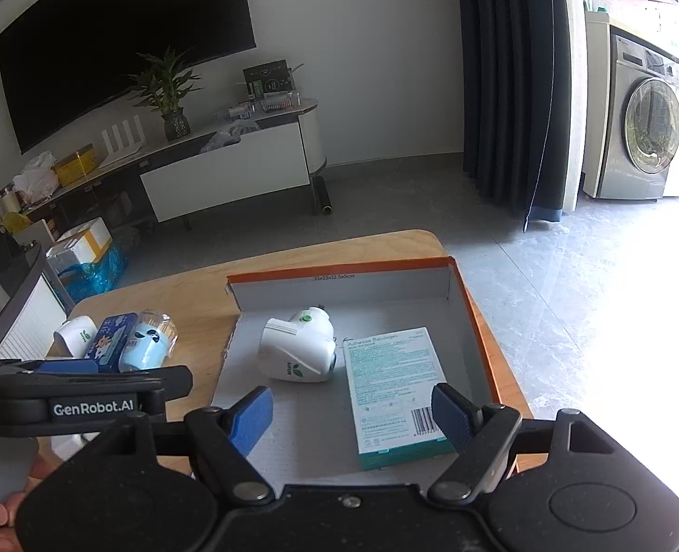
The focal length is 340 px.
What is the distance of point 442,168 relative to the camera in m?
1.59

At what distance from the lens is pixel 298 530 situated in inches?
1.72

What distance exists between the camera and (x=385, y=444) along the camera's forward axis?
0.19 m

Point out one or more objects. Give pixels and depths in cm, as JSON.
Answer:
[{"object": "teal bandage box", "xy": [396, 390], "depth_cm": 22.3}, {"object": "orange-edged cardboard box", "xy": [462, 315], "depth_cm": 27.4}]

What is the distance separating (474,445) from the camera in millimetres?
67

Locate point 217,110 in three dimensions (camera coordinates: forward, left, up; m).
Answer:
(1.346, 0.541, 0.741)

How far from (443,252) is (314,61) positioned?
1272 mm

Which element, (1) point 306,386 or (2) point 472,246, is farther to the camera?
(2) point 472,246

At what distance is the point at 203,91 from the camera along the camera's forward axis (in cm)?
128.2

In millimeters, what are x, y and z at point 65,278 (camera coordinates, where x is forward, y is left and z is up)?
(1038, 1066, 22)

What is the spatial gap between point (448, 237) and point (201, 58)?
1.22 m

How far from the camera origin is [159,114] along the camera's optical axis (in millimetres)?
1280

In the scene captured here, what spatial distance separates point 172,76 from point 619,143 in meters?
1.85

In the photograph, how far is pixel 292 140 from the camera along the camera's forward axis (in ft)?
3.51

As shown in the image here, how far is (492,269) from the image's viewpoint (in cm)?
96.1

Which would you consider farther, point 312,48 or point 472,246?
point 312,48

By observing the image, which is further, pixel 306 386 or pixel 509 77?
pixel 509 77

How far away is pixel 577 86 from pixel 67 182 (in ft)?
6.89
